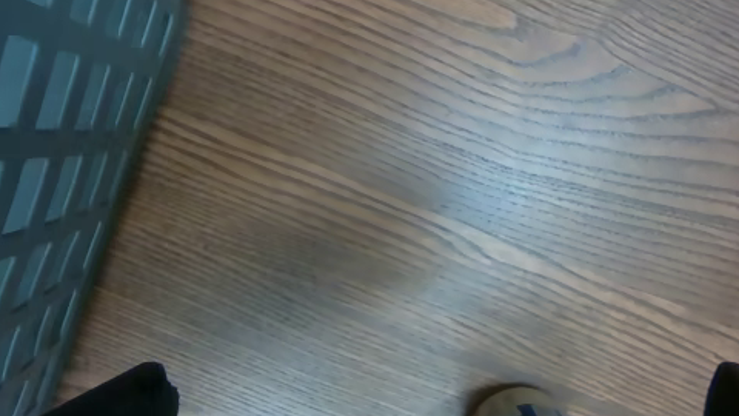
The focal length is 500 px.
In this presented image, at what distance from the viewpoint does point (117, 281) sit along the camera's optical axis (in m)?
0.304

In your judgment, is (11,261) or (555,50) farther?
(555,50)

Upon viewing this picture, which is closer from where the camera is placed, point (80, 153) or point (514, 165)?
point (80, 153)

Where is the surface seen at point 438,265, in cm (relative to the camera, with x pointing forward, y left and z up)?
(29.5, -4.1, -3.4)

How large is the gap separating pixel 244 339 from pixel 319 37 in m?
0.181

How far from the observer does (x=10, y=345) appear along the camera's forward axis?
0.696 feet

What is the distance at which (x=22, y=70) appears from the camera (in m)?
0.154

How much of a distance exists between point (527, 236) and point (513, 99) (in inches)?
3.18

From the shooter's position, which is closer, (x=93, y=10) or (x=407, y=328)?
(x=93, y=10)

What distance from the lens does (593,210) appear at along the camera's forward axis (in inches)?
11.32

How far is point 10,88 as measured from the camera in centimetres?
15.1

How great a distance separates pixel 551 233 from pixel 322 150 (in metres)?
0.144

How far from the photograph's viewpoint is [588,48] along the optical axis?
0.915 ft

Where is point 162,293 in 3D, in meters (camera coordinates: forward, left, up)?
(0.303, 0.120, -0.050)

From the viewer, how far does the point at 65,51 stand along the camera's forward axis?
17.0cm

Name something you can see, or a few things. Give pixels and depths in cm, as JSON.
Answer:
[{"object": "grey slatted basket", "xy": [14, 120], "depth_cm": 15.8}]

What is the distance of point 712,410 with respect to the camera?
73 millimetres

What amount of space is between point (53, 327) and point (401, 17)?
0.238m
